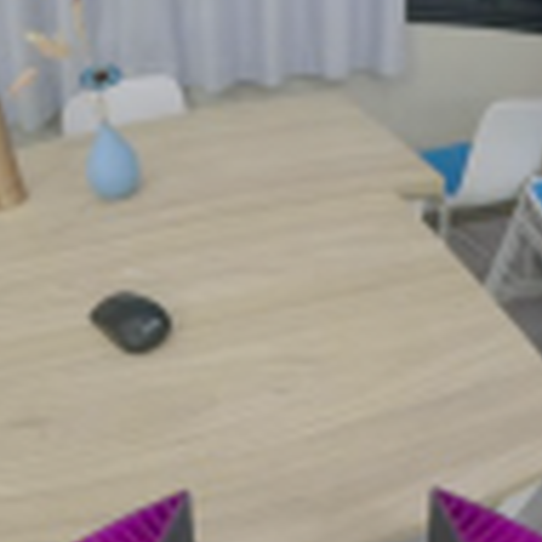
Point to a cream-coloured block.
This photo doesn't show any cream-coloured block.
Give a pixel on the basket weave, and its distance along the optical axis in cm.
The camera can't see the basket weave from here.
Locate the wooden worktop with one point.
(x=248, y=407)
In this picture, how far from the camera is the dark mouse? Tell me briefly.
50.5 centimeters, roughly.
